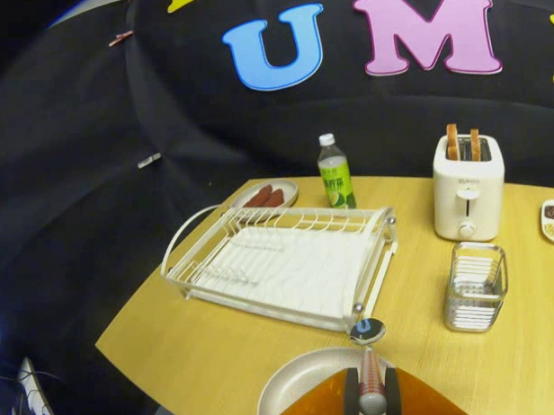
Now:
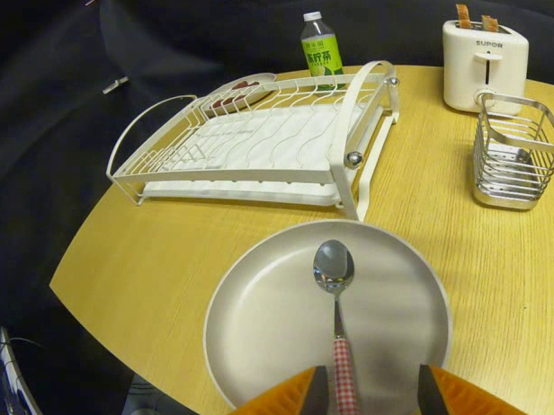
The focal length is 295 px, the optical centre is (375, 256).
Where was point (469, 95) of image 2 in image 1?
[452, 226]
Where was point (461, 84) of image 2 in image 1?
[447, 217]
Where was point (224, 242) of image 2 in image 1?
[265, 347]
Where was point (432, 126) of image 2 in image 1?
[423, 253]
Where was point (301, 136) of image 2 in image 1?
[321, 265]
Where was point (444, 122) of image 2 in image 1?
[433, 250]
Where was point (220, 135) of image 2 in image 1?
[253, 248]
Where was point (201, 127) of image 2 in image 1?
[236, 235]
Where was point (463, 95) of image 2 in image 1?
[448, 226]
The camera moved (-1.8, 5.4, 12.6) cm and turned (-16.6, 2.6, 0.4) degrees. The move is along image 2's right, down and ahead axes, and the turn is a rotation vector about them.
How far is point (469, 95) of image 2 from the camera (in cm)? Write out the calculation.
Match in image 1: (452, 226)
Lens distortion: too large to triangulate
Depth ≈ 33.1 cm
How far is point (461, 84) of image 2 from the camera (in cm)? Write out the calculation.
Match in image 1: (447, 217)
Lens distortion: too large to triangulate
Depth ≈ 32.2 cm
